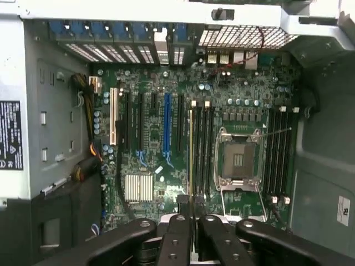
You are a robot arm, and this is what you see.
- I want the one farther from the camera, the cpu socket @ (x=238, y=160) or the point at (x=57, y=224).
- the cpu socket @ (x=238, y=160)
- what depth is the point at (x=212, y=220) at
- 107 mm
- From where this photo was taken, how far away is the point at (x=217, y=222)?
- 106 mm
